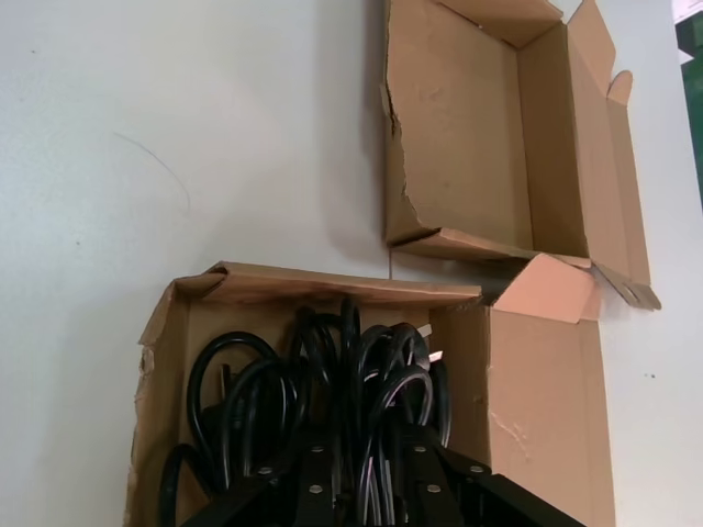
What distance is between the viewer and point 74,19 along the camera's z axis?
0.753ft

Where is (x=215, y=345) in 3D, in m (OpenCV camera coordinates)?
(-0.073, 0.043, 0.230)

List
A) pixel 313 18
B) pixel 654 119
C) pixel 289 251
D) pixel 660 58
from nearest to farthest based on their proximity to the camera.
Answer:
1. pixel 289 251
2. pixel 313 18
3. pixel 654 119
4. pixel 660 58

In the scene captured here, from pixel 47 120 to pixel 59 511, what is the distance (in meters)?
0.187

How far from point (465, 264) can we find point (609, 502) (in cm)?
26.3

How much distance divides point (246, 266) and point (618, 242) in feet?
1.410

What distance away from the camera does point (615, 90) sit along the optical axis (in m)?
0.521

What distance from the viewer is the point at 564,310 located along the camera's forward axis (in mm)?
360

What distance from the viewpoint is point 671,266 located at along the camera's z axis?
0.547m

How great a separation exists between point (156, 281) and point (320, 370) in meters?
0.099

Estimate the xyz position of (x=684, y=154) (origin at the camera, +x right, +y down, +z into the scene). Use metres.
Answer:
(0.489, -0.164, 0.627)

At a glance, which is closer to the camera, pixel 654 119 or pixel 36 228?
pixel 36 228

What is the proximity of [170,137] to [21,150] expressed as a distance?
0.071 metres

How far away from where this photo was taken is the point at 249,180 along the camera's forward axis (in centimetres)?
26.6

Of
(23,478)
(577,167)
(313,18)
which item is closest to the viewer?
(23,478)

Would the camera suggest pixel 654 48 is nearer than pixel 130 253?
No

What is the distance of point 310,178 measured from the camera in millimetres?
289

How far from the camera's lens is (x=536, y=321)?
0.332m

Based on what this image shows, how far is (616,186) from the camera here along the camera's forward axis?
49.1cm

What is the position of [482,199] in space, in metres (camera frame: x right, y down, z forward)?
(0.111, -0.057, 0.369)

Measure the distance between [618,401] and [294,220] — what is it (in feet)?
1.262

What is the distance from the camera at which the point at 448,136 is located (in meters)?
0.358

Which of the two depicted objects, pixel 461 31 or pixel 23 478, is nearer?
pixel 23 478
